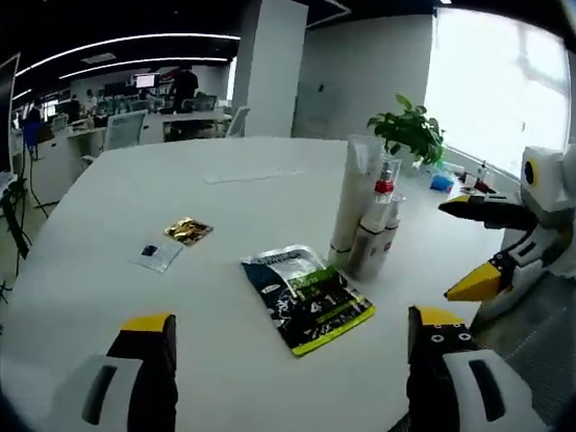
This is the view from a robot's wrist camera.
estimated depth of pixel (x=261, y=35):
2.2m
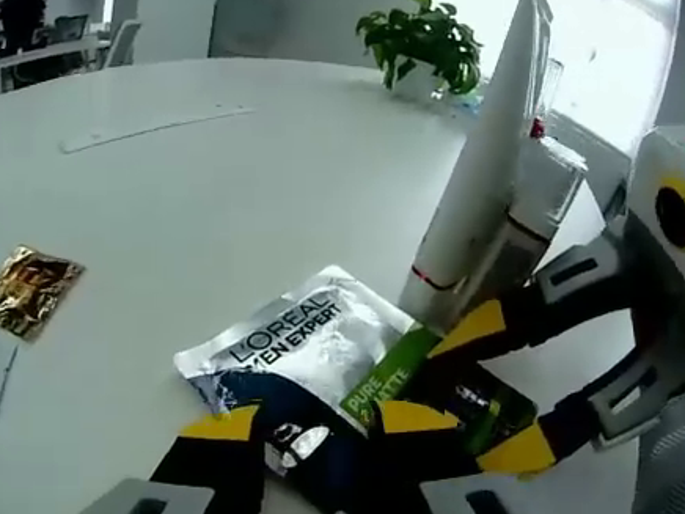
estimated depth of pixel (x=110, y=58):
1.1m
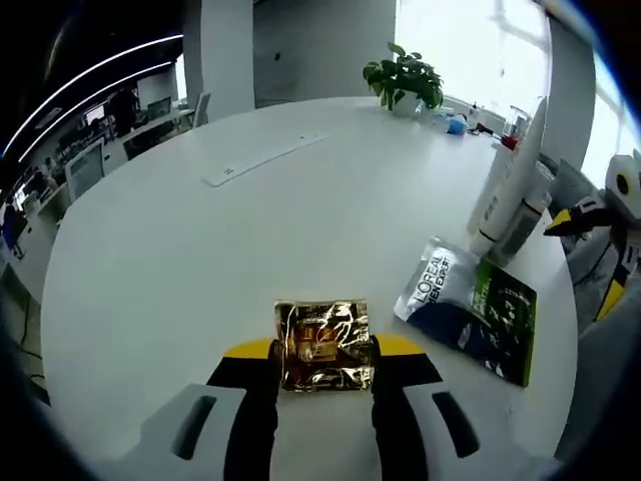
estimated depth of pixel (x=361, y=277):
0.2m
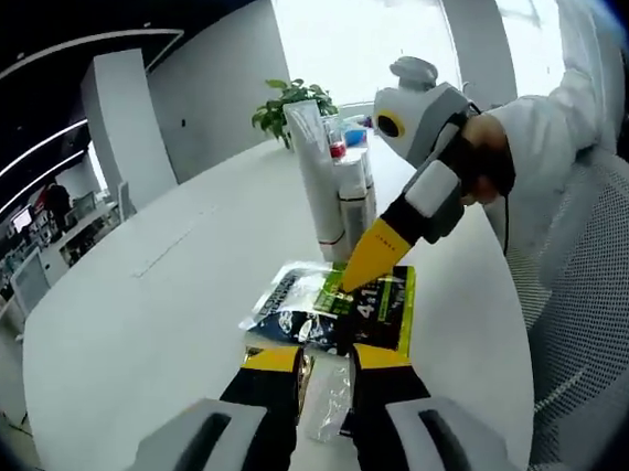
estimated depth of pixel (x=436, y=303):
0.2m
